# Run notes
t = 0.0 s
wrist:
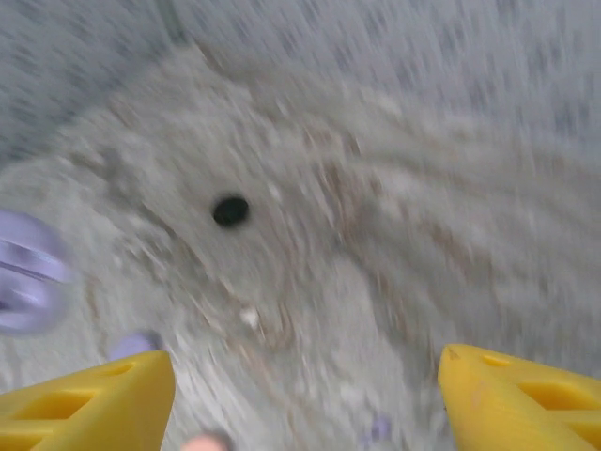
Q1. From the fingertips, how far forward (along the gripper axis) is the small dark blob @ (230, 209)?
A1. about 37.1 centimetres

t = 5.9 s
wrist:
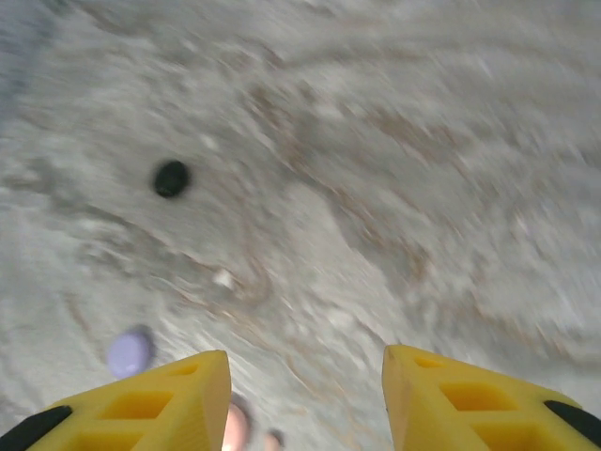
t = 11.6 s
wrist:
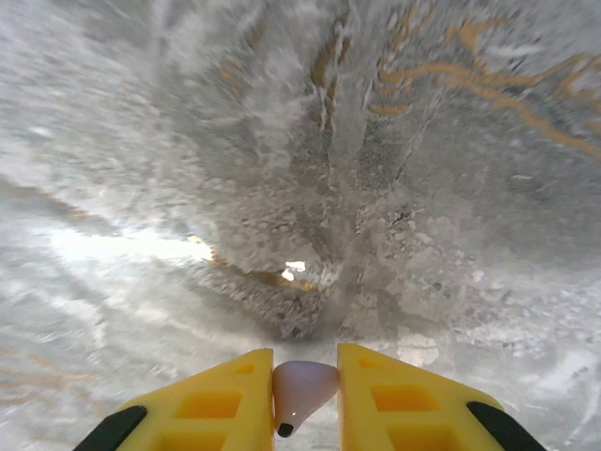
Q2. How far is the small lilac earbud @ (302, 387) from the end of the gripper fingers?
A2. about 0.8 centimetres

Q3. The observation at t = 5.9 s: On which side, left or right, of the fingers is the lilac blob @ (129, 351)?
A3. left

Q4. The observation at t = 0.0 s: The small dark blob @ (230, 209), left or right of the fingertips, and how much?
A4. left by 9.2 centimetres

